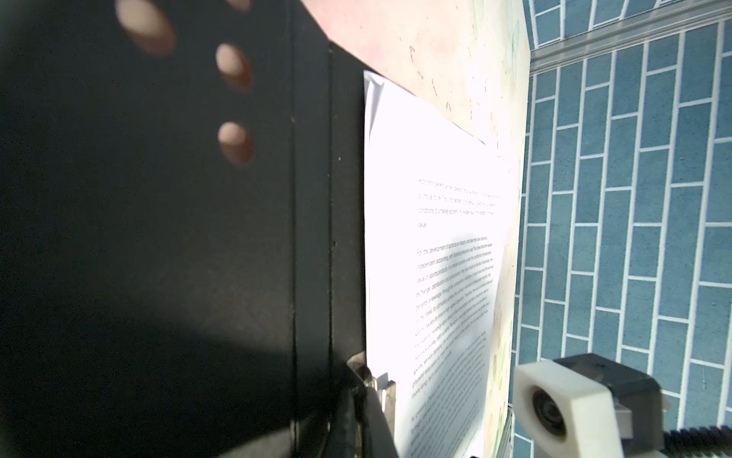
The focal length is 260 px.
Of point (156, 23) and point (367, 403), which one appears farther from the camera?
point (367, 403)

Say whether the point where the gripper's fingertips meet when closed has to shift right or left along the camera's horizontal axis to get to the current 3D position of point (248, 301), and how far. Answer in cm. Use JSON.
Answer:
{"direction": "left", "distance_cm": 2.8}

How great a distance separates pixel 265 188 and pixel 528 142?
0.690 m

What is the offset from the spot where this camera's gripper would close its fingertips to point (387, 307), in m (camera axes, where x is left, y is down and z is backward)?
(-0.014, -0.026, -0.021)

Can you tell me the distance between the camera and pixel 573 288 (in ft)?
1.762

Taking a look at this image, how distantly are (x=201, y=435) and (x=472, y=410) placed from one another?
0.247 metres

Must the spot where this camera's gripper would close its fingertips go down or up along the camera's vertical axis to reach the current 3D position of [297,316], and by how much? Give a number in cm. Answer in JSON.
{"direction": "up", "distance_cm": 3.1}

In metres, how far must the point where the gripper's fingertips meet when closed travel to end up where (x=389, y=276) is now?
0.047

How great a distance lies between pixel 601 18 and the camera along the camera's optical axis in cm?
45.8

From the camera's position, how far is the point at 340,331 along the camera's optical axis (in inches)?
3.71

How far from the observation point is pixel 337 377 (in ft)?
0.309

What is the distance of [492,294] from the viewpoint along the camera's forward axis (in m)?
0.287

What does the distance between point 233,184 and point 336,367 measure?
2.64 inches

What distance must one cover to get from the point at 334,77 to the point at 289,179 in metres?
0.040

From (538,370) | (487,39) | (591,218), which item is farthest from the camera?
(591,218)

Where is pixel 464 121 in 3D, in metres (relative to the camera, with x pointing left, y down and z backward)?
(-0.086, -0.094, -0.202)

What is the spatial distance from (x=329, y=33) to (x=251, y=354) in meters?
0.096

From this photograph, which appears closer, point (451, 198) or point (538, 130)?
point (451, 198)

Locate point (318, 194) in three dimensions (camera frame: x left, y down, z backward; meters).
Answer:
(0.013, -0.016, -0.083)

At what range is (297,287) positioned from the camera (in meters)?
0.079

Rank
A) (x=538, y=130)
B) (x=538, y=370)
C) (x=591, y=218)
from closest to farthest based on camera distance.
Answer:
(x=538, y=370) < (x=591, y=218) < (x=538, y=130)

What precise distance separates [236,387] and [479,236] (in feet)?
0.721

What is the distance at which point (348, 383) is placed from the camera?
0.316ft

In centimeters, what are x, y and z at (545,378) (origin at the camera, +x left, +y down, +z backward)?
(-8.2, 5.3, -11.0)

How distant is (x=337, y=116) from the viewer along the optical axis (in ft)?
0.293

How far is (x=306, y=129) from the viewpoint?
79 mm

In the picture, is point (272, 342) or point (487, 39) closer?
point (272, 342)
